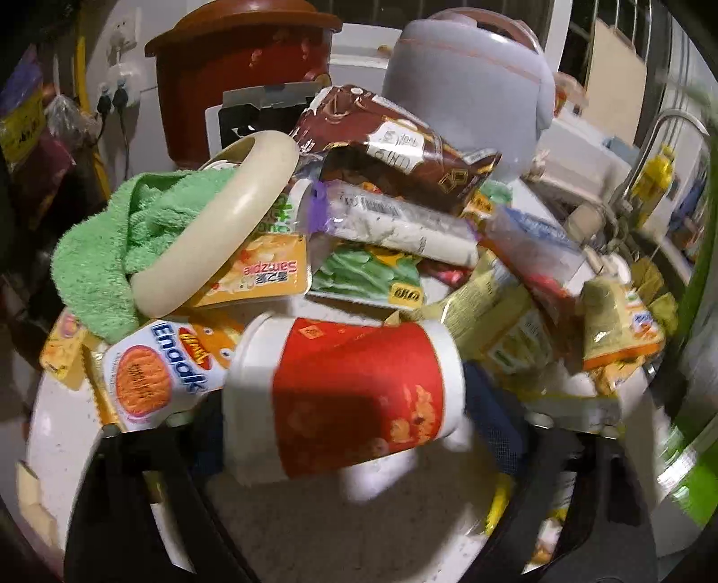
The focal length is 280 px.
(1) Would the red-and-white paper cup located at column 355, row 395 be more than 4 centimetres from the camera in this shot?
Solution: Yes
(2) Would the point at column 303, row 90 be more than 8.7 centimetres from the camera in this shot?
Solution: Yes
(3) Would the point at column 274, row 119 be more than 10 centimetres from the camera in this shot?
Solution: Yes
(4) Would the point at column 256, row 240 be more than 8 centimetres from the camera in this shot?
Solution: Yes
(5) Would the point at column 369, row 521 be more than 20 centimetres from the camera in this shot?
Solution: No
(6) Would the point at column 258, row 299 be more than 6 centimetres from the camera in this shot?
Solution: Yes
